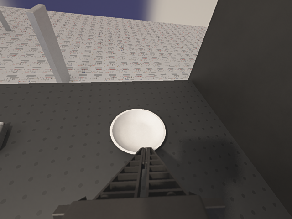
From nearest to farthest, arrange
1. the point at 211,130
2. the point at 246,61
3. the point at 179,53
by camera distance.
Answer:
the point at 246,61
the point at 211,130
the point at 179,53

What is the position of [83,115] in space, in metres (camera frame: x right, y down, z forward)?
(-0.104, 0.010, 0.229)

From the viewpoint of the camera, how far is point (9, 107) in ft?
0.743

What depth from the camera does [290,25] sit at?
0.454 ft

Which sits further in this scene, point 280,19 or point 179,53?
point 179,53

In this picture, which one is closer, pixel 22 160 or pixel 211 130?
pixel 22 160

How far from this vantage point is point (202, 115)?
25.6cm

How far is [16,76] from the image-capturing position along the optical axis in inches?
62.63

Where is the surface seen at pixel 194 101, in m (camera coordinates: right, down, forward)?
(0.106, -0.016, 0.282)

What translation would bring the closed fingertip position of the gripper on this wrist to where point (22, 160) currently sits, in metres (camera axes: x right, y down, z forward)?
(-0.150, 0.018, 0.025)

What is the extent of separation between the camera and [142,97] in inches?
10.89

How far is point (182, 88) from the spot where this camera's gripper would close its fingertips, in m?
0.210

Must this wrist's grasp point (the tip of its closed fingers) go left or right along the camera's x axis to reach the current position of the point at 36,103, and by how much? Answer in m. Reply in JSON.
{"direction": "left", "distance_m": 0.187}

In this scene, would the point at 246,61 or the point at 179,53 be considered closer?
the point at 246,61

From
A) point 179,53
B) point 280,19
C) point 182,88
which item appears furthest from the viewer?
point 179,53

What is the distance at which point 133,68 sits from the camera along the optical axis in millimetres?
1979

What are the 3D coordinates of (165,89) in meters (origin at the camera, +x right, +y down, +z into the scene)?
(0.045, -0.047, 0.304)

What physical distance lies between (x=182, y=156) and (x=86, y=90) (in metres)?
0.217

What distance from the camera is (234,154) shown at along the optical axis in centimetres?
20.3

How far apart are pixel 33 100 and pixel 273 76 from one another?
36.4cm

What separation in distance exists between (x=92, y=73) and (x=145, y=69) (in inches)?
28.85

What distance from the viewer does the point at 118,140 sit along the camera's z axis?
0.627 ft

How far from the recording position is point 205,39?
0.275 m

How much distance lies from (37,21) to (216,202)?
144.4cm

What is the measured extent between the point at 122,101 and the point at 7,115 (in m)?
0.173

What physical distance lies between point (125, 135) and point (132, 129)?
0.016m
